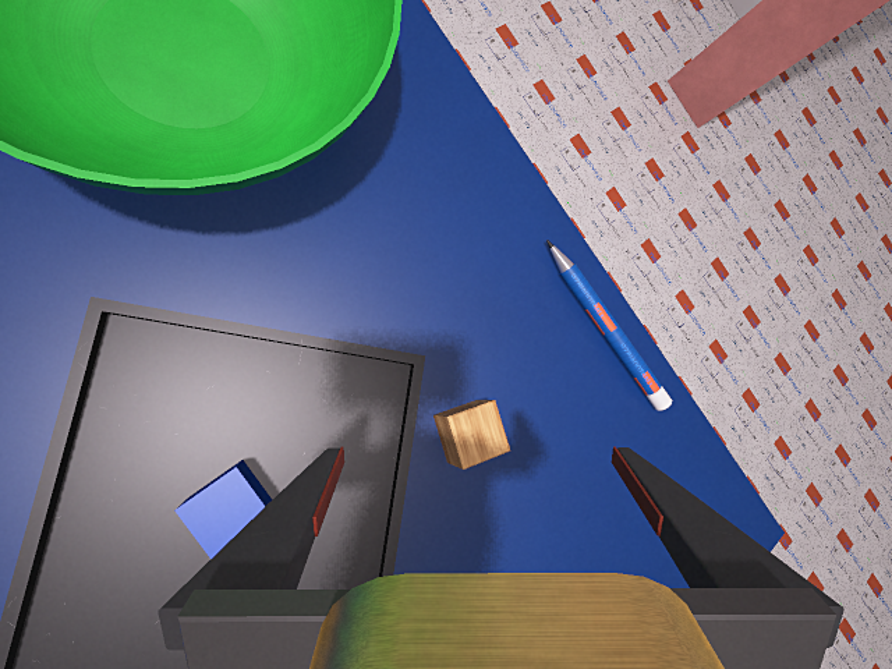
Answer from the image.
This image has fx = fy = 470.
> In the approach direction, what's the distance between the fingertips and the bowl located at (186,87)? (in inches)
5.8 in.
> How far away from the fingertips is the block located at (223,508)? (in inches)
4.9 in.
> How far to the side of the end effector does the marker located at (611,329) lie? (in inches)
Right 3.6 in.
